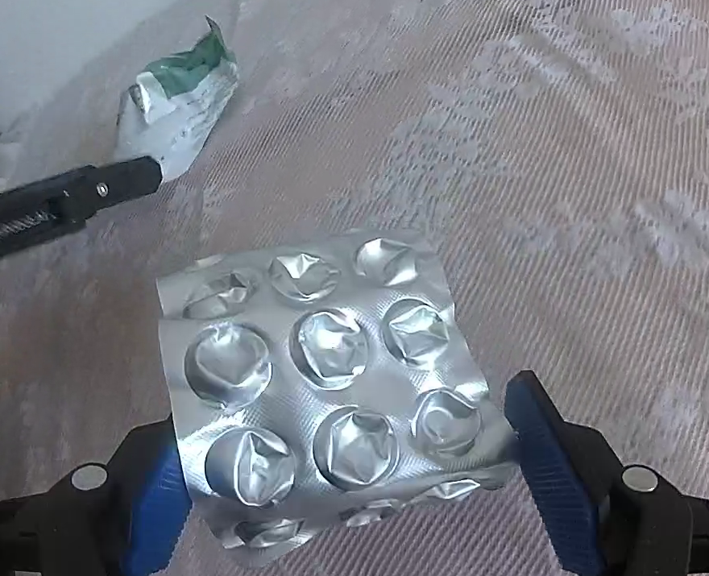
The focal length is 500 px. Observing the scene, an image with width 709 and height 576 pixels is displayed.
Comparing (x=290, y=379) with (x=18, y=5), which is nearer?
(x=290, y=379)

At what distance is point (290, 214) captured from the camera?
0.21 m

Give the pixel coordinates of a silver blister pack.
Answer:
[325, 369]

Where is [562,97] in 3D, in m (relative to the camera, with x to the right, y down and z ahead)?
(0.083, -0.075, 0.175)

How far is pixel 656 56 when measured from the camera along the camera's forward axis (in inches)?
6.36

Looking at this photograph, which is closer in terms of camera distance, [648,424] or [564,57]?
[648,424]

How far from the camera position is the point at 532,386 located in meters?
0.10

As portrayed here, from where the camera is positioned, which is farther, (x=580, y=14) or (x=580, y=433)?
(x=580, y=14)

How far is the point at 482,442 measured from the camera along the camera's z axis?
0.10 metres

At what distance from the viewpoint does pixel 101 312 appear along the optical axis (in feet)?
0.80

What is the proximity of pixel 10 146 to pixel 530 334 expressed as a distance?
21.59 inches

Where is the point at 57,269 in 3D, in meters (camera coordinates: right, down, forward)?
(-0.192, -0.009, 0.280)

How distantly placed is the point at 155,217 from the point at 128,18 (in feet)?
1.07

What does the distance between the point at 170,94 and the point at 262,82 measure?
0.06 m

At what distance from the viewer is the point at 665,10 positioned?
0.17 metres

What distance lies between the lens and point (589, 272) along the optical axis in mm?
147

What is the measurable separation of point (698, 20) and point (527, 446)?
0.20 m

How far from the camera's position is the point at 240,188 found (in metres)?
0.23
